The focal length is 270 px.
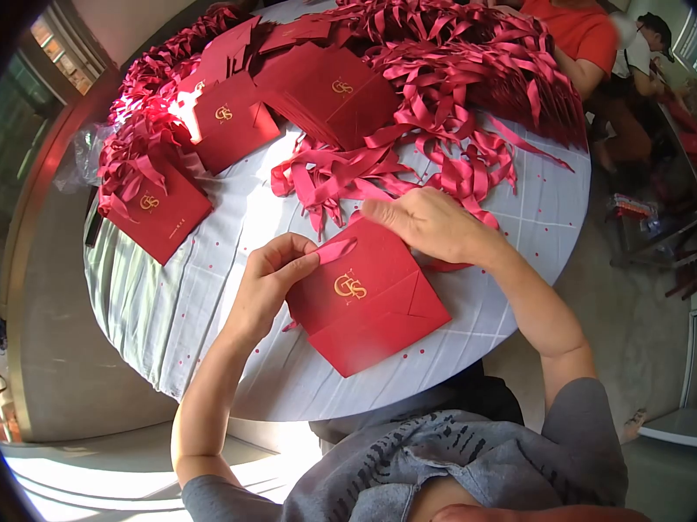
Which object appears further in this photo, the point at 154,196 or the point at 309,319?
the point at 154,196

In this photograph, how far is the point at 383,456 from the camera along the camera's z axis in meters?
0.22

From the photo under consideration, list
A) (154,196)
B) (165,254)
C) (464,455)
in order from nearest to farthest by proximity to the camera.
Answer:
1. (464,455)
2. (154,196)
3. (165,254)

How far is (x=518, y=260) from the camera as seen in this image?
21.8cm

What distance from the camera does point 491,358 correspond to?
945 millimetres

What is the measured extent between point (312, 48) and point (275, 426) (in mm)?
1369

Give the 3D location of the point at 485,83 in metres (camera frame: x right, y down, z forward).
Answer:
(0.210, -0.286, 0.317)

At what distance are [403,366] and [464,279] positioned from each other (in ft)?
0.42

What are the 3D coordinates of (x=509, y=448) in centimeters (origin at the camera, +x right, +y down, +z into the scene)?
(14.4, 17.4, 16.8)

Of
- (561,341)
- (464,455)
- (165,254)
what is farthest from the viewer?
(165,254)

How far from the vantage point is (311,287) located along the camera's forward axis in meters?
0.28

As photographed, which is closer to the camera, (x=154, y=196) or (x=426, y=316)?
(x=426, y=316)

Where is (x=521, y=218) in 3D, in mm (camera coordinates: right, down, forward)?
(243, -61, 321)

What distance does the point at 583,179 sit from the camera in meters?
0.32

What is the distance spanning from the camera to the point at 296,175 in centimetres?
36.1

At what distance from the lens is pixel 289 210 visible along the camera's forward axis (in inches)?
14.49

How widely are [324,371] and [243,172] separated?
1.082 feet

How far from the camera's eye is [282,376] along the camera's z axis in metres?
0.31

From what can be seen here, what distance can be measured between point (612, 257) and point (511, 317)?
1.48 meters

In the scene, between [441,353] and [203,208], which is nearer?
[441,353]

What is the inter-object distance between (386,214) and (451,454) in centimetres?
25.4

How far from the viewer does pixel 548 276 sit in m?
0.29

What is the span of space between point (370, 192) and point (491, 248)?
0.19m
